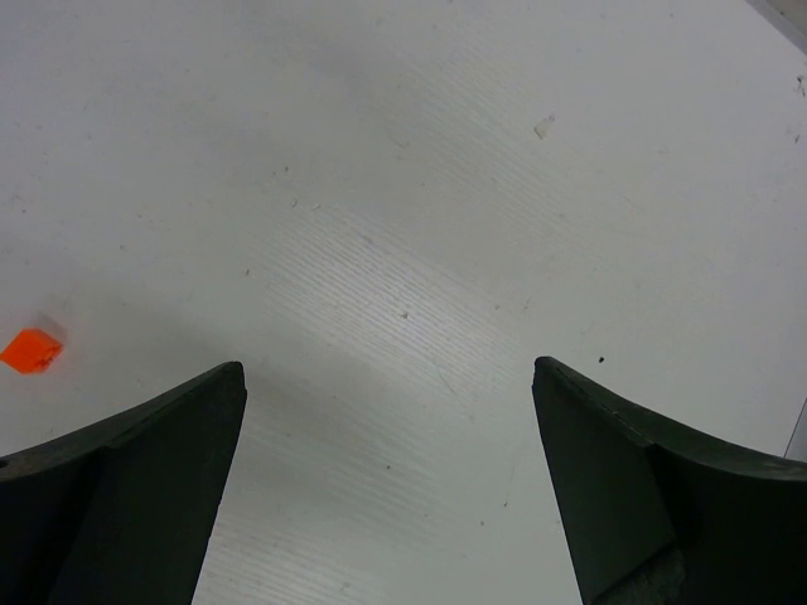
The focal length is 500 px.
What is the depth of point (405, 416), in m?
0.28
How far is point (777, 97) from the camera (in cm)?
35.8
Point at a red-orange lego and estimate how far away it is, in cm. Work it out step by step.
Pixel: (32, 352)
Endpoints: (15, 339), (48, 366)
Apparent span = sqrt((48 - 15)^2 + (366 - 339)^2) = 43 px
True span: about 1.8 cm
Depth = focal length * true span / apparent span = 500 * 1.8 / 43 = 20.9 cm
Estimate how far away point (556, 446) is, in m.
0.13
